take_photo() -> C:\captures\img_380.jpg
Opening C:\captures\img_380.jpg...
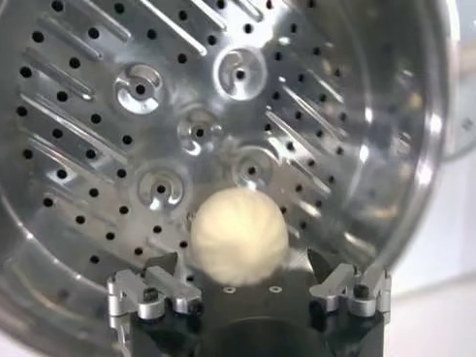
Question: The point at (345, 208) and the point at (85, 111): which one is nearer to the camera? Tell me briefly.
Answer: It's the point at (85, 111).

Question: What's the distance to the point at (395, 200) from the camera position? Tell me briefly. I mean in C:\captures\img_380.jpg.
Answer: About 23 centimeters from the camera.

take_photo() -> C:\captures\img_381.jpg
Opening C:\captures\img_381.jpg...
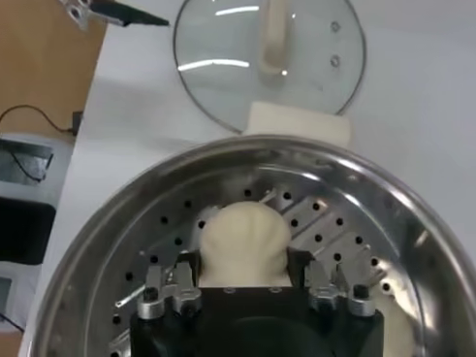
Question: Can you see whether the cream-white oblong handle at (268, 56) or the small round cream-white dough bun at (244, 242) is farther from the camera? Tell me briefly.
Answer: The cream-white oblong handle, I'd say.

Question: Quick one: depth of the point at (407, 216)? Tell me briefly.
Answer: 23 centimeters, roughly.

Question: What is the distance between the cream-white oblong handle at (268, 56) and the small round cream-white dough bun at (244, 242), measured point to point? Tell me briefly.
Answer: Somewhere around 29 centimeters.

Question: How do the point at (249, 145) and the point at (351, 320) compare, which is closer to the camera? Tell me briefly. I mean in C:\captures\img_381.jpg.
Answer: The nearer one is the point at (351, 320).

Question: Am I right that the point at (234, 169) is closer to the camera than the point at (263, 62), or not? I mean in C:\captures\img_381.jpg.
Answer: yep

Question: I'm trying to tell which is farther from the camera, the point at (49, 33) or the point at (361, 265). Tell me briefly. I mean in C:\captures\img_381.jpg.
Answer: The farther one is the point at (49, 33).

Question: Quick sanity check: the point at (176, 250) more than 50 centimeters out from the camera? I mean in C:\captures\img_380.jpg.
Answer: nope

